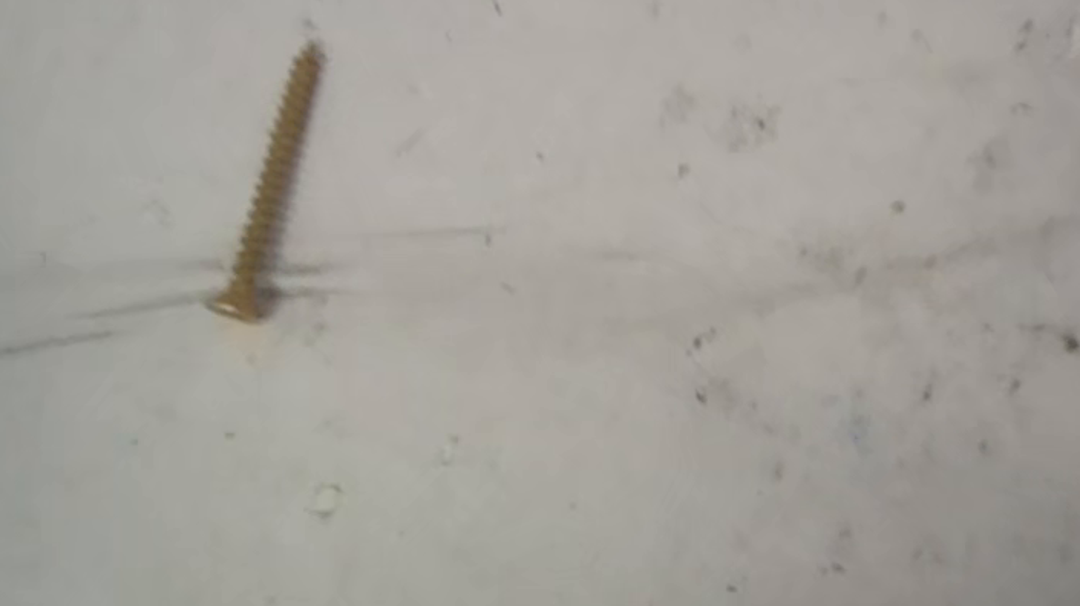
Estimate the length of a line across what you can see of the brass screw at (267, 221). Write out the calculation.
Actual span ≈ 3.8 cm
Edges: (234, 317), (324, 56)
Span in pixels = √((324 - 234)² + (317 - 56)²) = 276 px
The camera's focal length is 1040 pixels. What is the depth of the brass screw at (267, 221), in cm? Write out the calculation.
Depth = focal length × actual span / span in pixels = 1040 × 3.8 / 276 = 14.3 cm
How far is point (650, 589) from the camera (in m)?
0.127
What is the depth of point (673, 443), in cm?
13.0
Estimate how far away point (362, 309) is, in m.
0.141
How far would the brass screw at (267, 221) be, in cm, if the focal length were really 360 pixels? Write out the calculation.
Depth = focal length × actual span / span in pixels = 360 × 3.8 / 276 = 5.0 cm
